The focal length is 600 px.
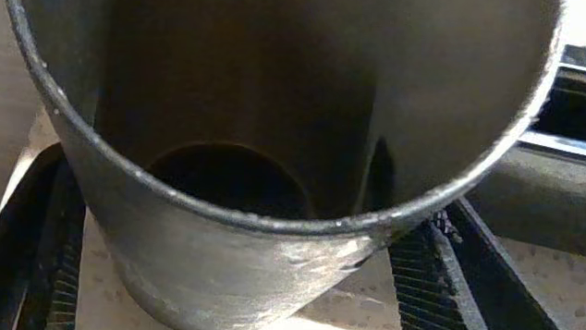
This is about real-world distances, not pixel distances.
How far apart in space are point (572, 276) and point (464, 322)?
126mm

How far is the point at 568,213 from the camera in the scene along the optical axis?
166mm

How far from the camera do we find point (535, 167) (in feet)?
0.49

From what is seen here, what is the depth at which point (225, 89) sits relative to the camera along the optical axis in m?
0.12

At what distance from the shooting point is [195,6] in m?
0.10

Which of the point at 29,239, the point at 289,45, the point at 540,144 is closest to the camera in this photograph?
the point at 29,239

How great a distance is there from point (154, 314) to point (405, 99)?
92 millimetres

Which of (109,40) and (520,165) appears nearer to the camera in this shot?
(109,40)

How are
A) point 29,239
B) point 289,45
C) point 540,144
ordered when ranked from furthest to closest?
point 540,144
point 289,45
point 29,239

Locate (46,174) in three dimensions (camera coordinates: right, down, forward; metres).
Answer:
(-0.038, 0.001, 0.088)

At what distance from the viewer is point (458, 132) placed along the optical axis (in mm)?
74

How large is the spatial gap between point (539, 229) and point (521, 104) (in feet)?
0.41

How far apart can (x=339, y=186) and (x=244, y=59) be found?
30 mm

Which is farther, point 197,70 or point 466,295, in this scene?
point 197,70

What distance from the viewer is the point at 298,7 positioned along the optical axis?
0.10 meters

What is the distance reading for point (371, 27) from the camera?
94mm

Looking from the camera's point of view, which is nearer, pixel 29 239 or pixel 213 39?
pixel 29 239

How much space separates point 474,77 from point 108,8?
0.178 ft

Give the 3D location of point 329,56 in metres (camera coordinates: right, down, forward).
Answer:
(0.005, -0.018, 0.104)

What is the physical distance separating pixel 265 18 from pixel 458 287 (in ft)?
0.18

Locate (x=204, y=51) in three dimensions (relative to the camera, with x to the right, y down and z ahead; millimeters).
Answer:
(-17, -21, 113)

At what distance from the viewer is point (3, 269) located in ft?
0.24

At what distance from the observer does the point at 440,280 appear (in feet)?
0.27
